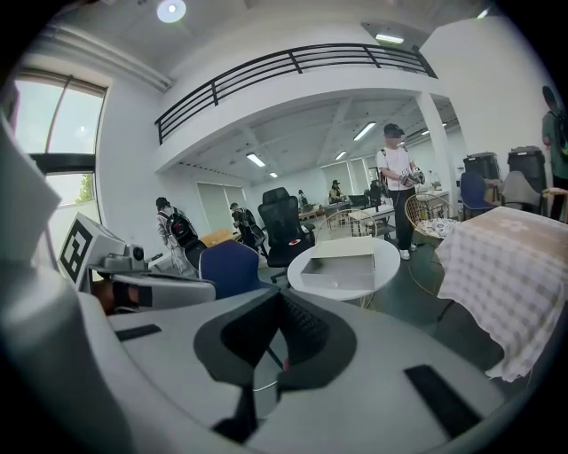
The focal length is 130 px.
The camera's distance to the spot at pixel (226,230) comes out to 4.0 meters.
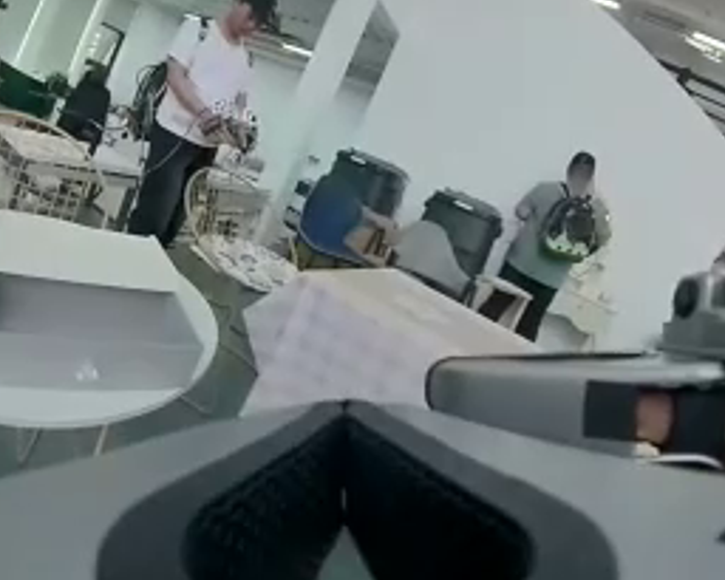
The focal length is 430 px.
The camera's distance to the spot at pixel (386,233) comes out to 3.0 meters.
